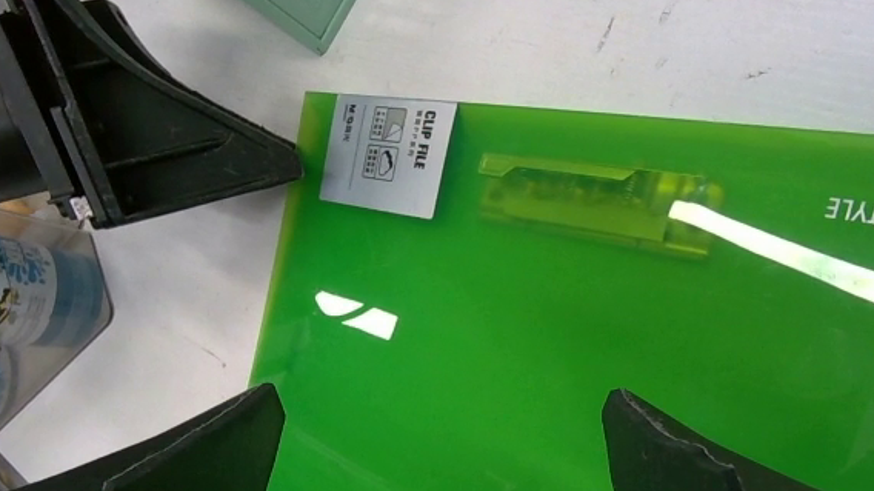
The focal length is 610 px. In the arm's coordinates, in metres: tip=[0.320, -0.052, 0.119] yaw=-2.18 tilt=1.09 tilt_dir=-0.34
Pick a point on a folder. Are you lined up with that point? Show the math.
Folder: pixel (590, 345)
Going straight down, the gripper lands at: (570, 410)
Gap right in the image ~ 0.009 m
Gap up in the image ~ 0.026 m
Image right, in the arm's axes = (cos(yaw), sin(yaw)) = (cos(-2.18), sin(-2.18)) = (-0.572, -0.820)
Image up, in the arm's axes = (-sin(yaw), cos(yaw)) = (0.820, -0.572)
Move = gap right * image right + gap up * image up = 0.009 * (-0.572, -0.820) + 0.026 * (0.820, -0.572) = (0.016, -0.022) m
Goal = tip + move = (0.320, -0.052) + (0.016, -0.022) = (0.336, -0.074) m
Distance to move = sqrt(0.016**2 + (-0.022)**2) = 0.027 m
Lined up (within 0.02 m)? 0.027 >= 0.02, so no
